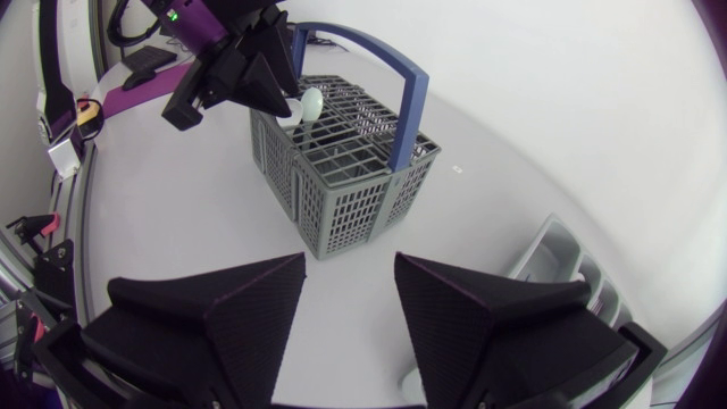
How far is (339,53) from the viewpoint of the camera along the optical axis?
89.2 cm

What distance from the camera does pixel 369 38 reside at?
0.198m

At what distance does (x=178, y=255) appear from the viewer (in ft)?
0.817

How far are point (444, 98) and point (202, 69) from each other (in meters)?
0.729

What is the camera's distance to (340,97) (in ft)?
1.029

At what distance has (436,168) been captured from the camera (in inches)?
17.76

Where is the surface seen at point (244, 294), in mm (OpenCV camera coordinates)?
(-31, 29, 64)

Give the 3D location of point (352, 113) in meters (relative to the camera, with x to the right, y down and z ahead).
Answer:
(-0.001, -0.091, 0.290)

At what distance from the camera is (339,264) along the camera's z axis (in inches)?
11.27

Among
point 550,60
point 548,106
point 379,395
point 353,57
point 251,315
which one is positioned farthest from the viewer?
point 353,57

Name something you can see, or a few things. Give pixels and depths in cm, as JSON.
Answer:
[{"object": "blue handle", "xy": [411, 114], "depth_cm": 19.1}]

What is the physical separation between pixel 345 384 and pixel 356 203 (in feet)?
0.569

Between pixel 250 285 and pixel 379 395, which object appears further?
pixel 379 395

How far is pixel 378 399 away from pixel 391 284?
131 millimetres

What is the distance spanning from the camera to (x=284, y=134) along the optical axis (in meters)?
0.239

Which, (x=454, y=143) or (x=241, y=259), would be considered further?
(x=454, y=143)

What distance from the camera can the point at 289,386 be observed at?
0.592 ft

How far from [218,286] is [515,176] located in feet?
1.930
